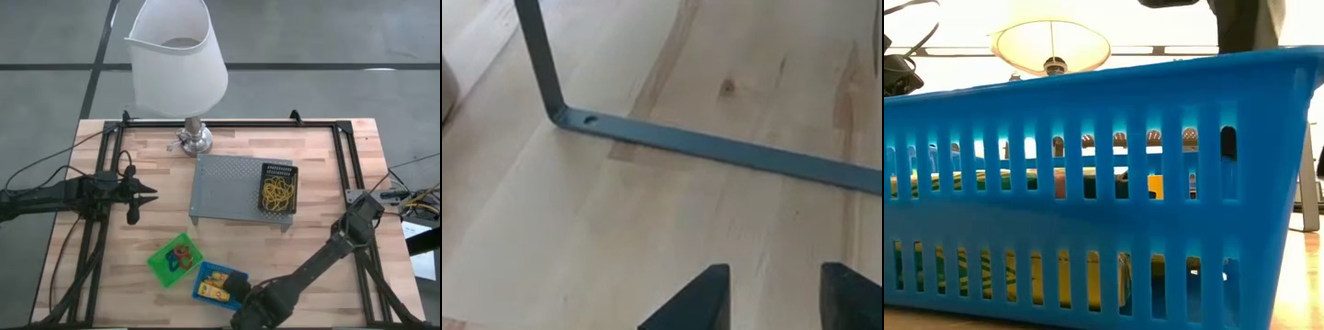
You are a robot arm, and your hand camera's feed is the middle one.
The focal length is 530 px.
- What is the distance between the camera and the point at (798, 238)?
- 0.23 m
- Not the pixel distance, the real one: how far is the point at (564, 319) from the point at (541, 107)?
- 0.13 m
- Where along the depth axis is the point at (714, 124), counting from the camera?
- 0.28 m
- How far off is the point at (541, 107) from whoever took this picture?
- 0.30 m
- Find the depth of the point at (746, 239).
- 0.23 m
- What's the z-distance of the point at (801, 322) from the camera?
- 0.20 m
